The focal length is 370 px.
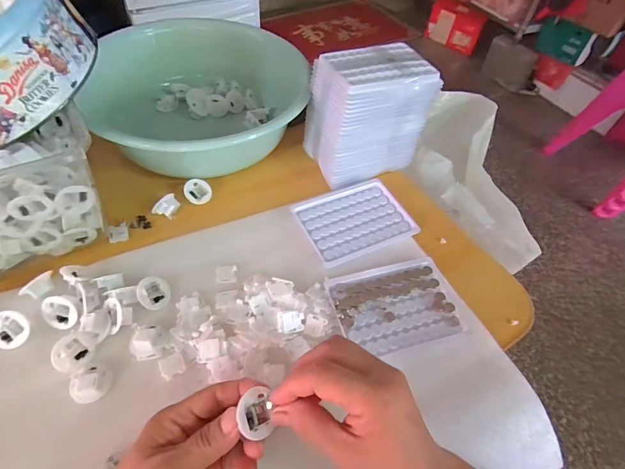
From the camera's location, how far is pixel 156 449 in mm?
242

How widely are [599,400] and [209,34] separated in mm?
1366

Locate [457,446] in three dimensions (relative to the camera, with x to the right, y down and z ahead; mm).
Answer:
(124, 182, 317)

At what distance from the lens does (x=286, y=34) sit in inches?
82.97

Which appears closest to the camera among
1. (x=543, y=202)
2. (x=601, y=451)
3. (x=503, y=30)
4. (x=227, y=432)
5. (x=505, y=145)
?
(x=227, y=432)

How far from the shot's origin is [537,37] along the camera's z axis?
210.4 cm

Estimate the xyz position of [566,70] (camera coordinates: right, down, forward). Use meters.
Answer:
(1.433, -0.925, 2.087)

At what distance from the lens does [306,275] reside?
403 mm

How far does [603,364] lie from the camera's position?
1.146 metres

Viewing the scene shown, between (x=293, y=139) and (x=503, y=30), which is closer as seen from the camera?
(x=293, y=139)

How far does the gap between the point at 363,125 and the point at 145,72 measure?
1.130ft

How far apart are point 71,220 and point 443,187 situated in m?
0.508

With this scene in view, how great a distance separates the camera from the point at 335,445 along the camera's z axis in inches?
8.76

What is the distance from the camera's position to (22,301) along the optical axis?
346mm

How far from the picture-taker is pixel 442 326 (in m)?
0.372

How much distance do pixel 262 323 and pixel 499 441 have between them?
0.768ft

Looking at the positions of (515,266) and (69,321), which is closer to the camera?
(69,321)

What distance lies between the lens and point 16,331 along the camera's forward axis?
0.329 meters

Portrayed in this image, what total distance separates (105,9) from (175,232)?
157.4 centimetres

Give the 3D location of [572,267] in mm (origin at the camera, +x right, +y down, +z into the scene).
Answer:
(942, 119, 1342)

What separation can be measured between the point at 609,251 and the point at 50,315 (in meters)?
1.792

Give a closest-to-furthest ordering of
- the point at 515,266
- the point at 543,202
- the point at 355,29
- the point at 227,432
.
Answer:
the point at 227,432
the point at 515,266
the point at 543,202
the point at 355,29

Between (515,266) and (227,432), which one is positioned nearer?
(227,432)
